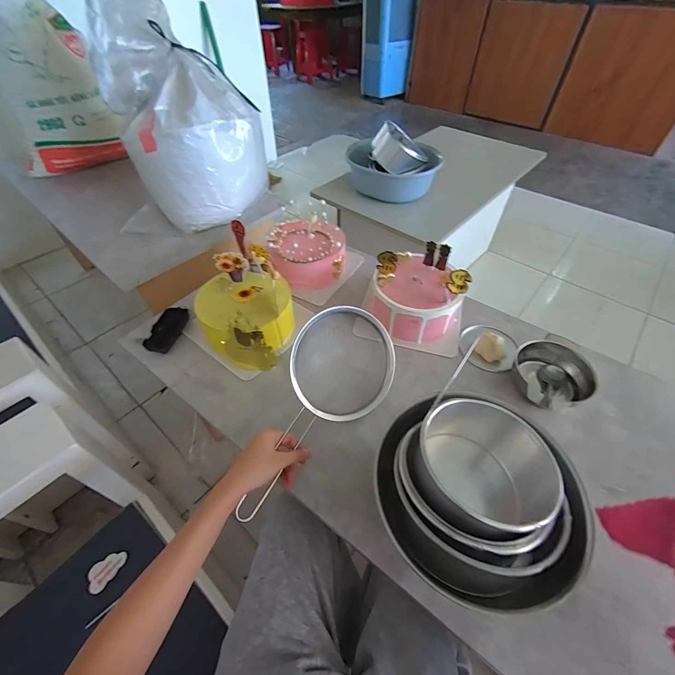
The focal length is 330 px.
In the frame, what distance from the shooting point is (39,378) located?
0.570 meters

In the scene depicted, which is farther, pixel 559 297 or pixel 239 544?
pixel 559 297

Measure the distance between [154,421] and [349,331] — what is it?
0.909 metres

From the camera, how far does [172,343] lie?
0.650 m

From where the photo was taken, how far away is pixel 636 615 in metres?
0.383

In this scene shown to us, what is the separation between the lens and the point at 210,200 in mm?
884

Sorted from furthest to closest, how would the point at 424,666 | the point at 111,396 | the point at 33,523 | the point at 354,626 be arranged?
1. the point at 111,396
2. the point at 33,523
3. the point at 354,626
4. the point at 424,666

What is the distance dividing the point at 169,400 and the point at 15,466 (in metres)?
0.694

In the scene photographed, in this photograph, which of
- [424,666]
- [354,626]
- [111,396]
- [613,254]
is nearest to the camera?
[424,666]

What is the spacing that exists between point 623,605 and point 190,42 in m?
2.534

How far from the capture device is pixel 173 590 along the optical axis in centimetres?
34.3

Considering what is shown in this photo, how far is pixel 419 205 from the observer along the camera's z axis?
122.6cm

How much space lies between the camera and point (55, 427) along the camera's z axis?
0.485 meters

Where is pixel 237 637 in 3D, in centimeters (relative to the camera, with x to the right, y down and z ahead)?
(-13.9, 41.7, 45.5)

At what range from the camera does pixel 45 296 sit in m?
1.463

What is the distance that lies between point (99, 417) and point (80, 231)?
21.32 inches

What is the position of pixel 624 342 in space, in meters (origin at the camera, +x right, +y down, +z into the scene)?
(1.106, 0.019, 1.263)

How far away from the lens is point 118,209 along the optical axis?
1.237 metres

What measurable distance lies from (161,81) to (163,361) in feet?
2.330

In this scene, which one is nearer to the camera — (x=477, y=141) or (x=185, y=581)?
(x=185, y=581)

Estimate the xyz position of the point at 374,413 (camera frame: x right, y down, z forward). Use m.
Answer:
(0.061, 0.127, 0.547)

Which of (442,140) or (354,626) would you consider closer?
(354,626)

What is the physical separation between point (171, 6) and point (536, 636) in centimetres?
256.1
